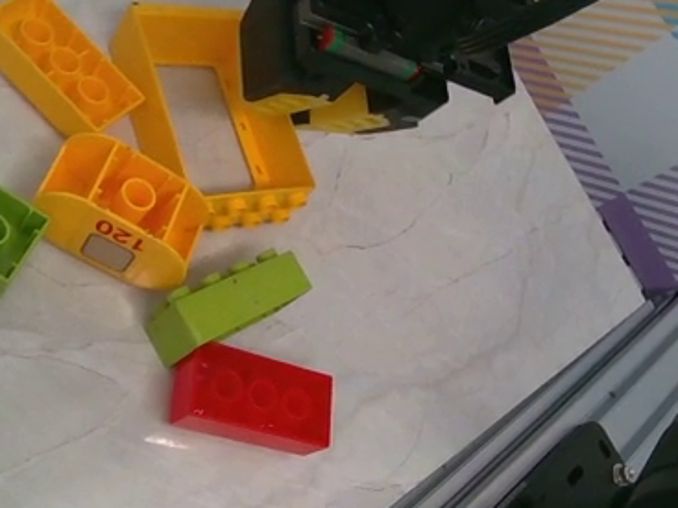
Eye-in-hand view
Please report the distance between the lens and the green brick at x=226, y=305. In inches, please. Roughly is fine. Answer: The camera is 11 inches from the green brick at x=226, y=305.
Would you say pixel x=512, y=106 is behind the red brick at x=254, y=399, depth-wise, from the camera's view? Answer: yep
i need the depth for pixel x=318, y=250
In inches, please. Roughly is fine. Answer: 14 inches.
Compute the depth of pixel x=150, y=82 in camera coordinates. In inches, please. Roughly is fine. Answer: 12 inches, roughly.
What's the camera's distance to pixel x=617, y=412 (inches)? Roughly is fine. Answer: The camera is 18 inches from pixel x=617, y=412.
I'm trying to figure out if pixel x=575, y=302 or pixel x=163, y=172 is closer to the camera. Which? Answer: Pixel x=163, y=172 is closest.
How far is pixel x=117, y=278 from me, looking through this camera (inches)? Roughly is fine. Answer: Around 11 inches.
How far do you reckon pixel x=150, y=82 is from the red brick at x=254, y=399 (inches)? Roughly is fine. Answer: Estimated: 6 inches.
